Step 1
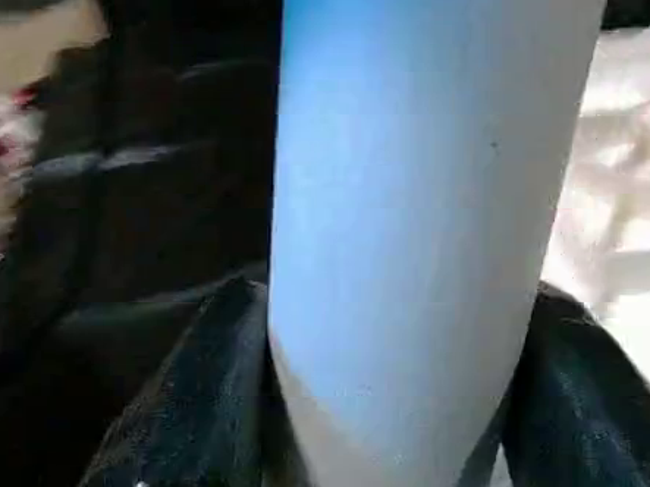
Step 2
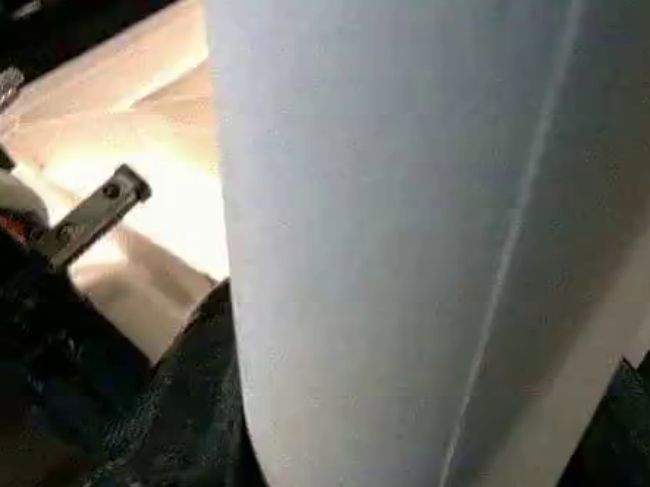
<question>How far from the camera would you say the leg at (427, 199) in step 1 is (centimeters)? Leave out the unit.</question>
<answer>6.7</answer>
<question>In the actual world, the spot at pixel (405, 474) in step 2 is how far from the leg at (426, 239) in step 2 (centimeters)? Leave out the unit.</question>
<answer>3.0</answer>
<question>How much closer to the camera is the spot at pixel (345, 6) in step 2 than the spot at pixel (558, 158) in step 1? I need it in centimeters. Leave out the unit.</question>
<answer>3.2</answer>
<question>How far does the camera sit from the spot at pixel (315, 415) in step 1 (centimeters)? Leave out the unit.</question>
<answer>8.0</answer>
